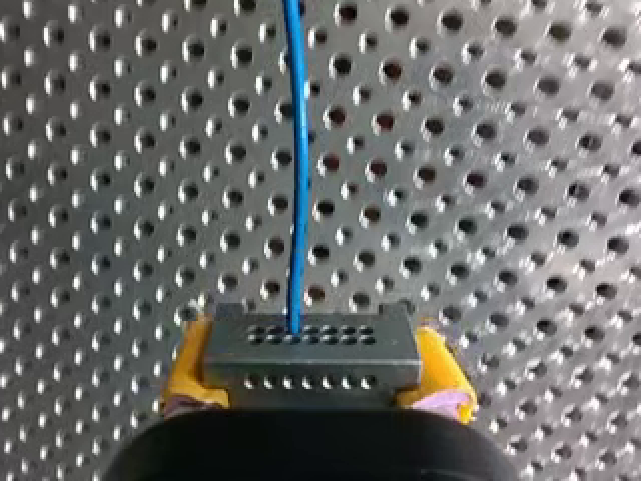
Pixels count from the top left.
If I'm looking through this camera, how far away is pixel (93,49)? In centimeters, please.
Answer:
The camera is 25.2 cm from pixel (93,49).
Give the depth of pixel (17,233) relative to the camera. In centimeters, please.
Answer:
I'd say 27.8 cm.
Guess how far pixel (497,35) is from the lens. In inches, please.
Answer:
Depth: 9.3 in.
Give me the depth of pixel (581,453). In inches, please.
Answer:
The depth is 11.0 in.
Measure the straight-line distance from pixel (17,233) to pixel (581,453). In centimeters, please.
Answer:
approx 28.0 cm
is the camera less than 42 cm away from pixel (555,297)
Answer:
yep
